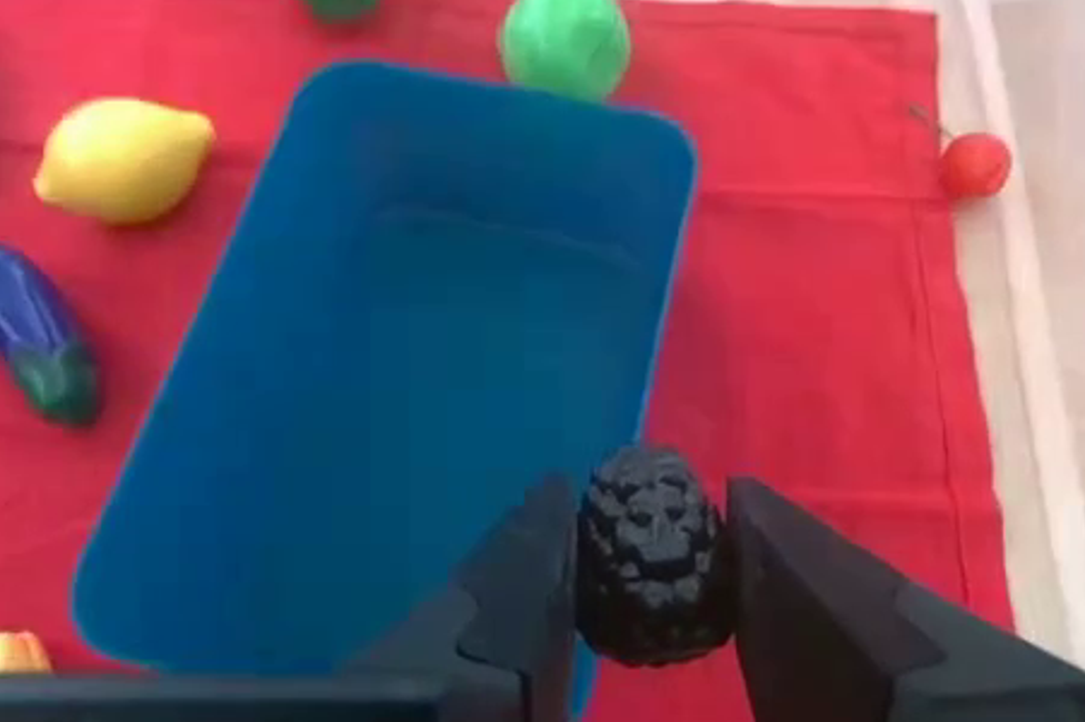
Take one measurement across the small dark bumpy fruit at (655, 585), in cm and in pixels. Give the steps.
Actual size ≈ 2.8 cm
Endpoints: (655, 446), (655, 665)
Size in the image = 665 - 446 = 219 px
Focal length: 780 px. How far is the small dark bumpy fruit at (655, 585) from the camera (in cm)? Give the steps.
Depth = focal length · actual size / size in the image = 780 · 2.8 / 219 = 10.0 cm
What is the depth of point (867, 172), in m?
0.313
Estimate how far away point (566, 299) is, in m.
0.290
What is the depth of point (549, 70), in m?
0.292
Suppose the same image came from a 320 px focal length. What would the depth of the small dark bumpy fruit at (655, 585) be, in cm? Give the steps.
Depth = focal length · actual size / size in the image = 320 · 2.8 / 219 = 4.1 cm
